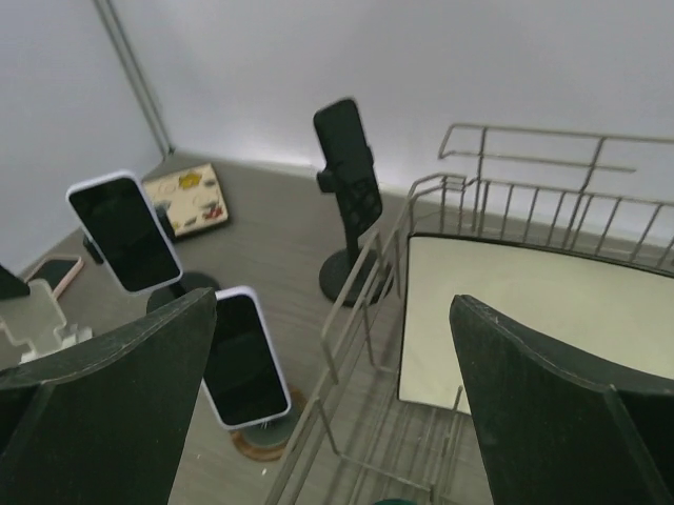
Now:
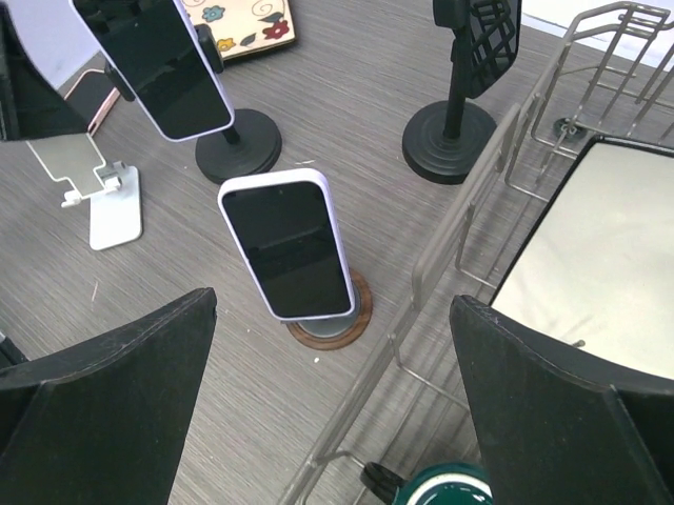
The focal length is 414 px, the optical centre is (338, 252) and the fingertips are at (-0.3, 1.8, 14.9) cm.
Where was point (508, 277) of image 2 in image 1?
[402, 355]
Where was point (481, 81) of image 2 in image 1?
[361, 225]
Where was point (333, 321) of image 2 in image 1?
[275, 426]
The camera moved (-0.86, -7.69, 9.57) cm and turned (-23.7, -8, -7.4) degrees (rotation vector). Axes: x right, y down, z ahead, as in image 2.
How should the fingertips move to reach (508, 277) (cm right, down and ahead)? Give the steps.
Same point in image 1: (402, 355)
Lens distortion: small
Without the rotation = (402, 355) rotated by (23.7, 8, 7.4) degrees = (459, 193)
Disparity in y = 193 - 277 = -84 px
Pixels from centre = 193 - 252 = -59 px
Depth = (focal length * move down - pixels from centre * move ahead) / disparity = (414 * (-7.69) - (-59) * 9.57) / (-84) = (-3183.66 - (-564.63)) / (-84) = -2619.03 / (-84) = 31.2 cm
Right of the camera = (x - centre x) * depth / focal length = (508 - 338) * 31.2 / 414 = 12.8 cm
Down from the camera = (y - centre y) * depth / focal length = (277 - 252) * 31.2 / 414 = 1.9 cm
Offset = (right, down, depth) - fingertips = (12.8, 1.9, 31.2) - (-0.3, 1.8, 14.9) = (13.1, 0.1, 16.3) cm
Between the fingers? no
